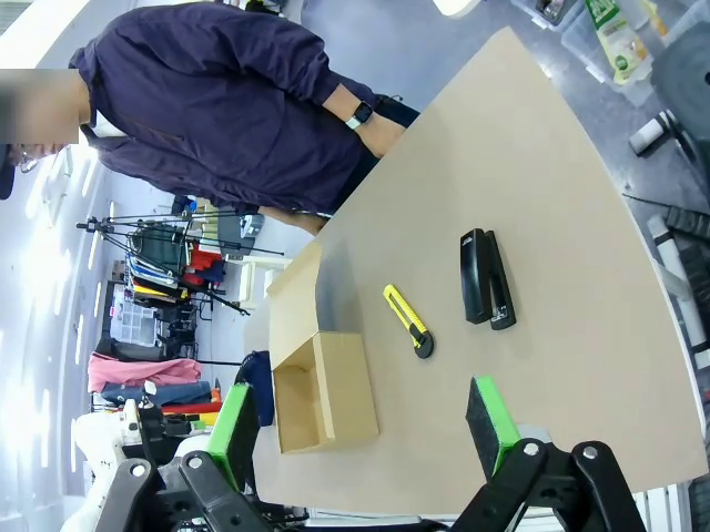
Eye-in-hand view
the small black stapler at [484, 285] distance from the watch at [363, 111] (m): 0.480
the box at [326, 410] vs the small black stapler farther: box
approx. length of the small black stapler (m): 0.117
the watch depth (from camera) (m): 0.751
